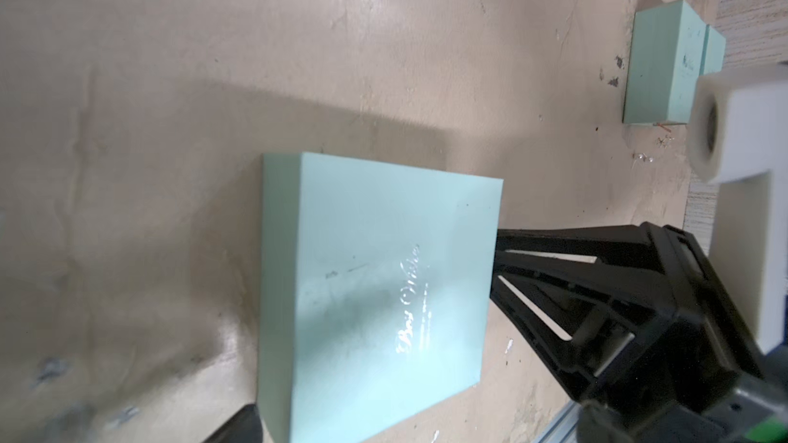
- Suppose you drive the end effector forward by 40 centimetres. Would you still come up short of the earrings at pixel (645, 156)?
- no
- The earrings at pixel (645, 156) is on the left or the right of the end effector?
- Easy: right.
